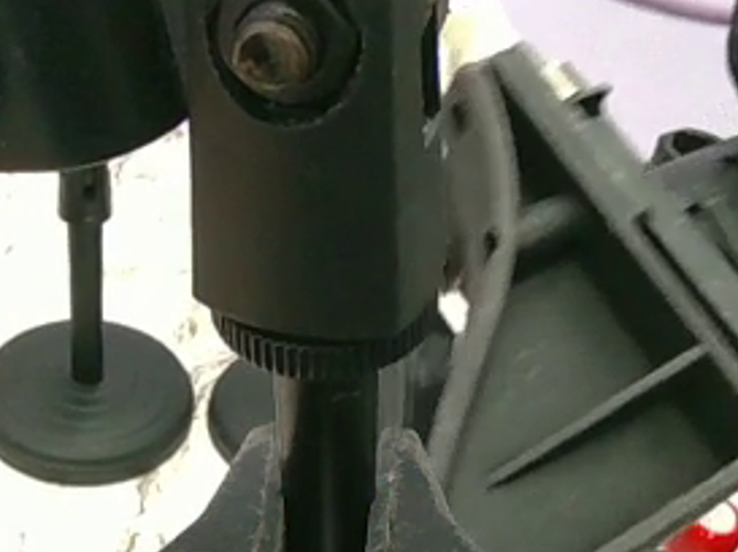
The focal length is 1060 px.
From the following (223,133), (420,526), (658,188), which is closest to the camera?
(223,133)

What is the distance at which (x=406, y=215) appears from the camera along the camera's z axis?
0.275ft

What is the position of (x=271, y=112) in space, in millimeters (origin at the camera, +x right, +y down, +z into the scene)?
(-7, -12, 78)

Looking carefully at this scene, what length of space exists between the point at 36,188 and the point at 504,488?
59.3cm

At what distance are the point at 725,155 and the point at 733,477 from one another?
0.098 meters

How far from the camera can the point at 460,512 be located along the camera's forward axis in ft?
0.596

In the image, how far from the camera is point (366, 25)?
74mm

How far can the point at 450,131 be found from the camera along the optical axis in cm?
22.8

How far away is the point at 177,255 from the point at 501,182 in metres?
0.501

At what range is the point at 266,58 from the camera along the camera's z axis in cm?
7.4

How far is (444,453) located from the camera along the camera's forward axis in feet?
0.604

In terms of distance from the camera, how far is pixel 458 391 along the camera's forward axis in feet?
0.628

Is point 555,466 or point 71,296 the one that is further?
point 71,296

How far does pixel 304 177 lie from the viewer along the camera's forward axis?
8.0 cm

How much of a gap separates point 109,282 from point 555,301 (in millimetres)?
488

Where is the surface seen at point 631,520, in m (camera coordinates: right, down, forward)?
(0.046, 0.043, 0.185)

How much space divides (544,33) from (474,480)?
598 mm

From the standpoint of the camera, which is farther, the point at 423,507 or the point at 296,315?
the point at 423,507

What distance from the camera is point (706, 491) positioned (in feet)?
0.605

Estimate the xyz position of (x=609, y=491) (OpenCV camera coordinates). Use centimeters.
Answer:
(4.3, 3.8, 18.7)

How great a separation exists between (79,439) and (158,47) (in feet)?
1.543

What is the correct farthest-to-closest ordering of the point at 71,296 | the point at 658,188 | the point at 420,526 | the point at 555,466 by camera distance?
the point at 71,296 → the point at 658,188 → the point at 555,466 → the point at 420,526
